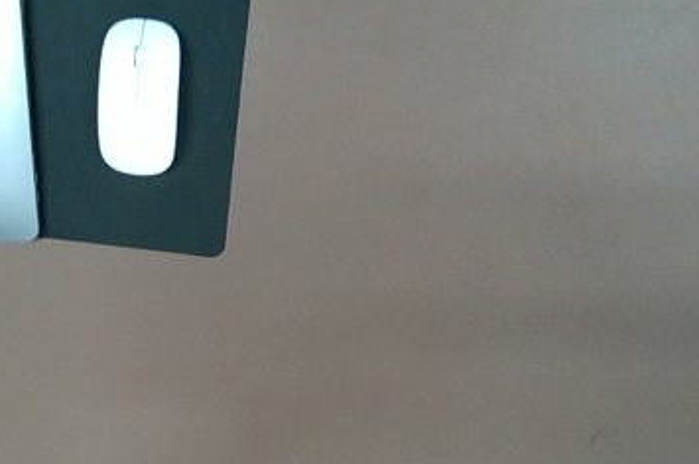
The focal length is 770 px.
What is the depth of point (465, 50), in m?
0.561
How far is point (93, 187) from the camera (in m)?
0.592
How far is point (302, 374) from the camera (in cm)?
62.5
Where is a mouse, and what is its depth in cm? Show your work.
Pixel: (140, 63)
Endpoints: (135, 173), (141, 18)
Size in the image = √((141 - 135)² + (173 - 18)²) = 155 px
Physical size ≈ 11.3 cm
Depth = focal length × physical size / size in the image = 770 × 11.3 / 155 = 56.1 cm
